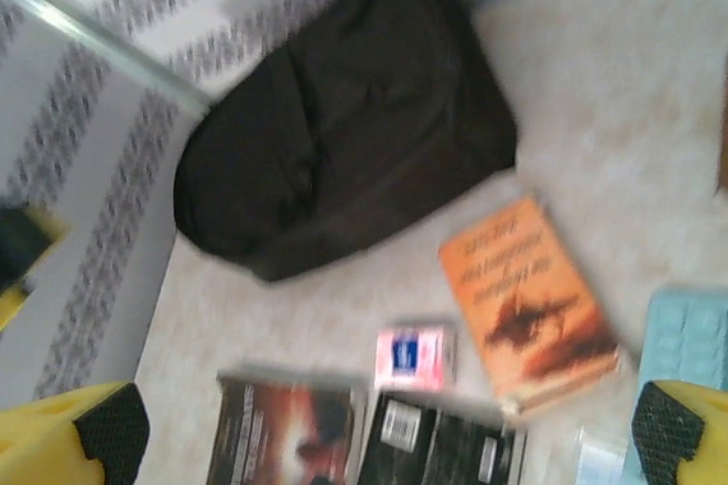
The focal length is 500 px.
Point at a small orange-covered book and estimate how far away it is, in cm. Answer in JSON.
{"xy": [543, 335], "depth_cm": 40.8}
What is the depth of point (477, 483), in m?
0.399
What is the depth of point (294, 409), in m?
0.536
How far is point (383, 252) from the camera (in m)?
0.567
